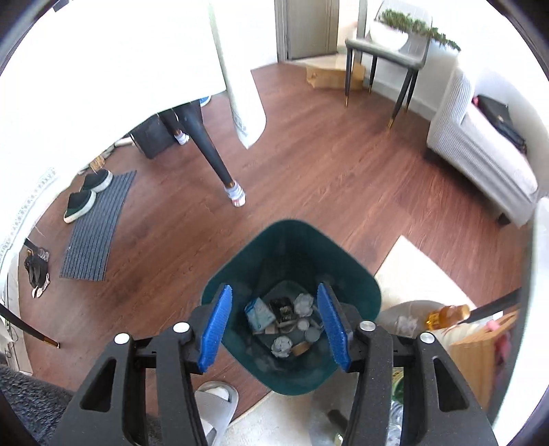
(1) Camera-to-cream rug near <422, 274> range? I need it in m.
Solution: 0.543 metres.
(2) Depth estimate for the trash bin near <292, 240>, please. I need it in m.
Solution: 0.381 metres.
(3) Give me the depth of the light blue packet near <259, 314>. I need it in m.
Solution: 0.468 metres.
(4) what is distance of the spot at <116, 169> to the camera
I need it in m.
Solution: 0.891 metres.
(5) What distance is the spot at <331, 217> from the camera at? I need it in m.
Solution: 0.666 metres.
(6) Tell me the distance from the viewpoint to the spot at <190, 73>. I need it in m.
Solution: 0.242 metres.
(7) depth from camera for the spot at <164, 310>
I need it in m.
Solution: 0.538 metres.
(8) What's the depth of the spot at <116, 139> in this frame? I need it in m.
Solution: 0.246 metres.
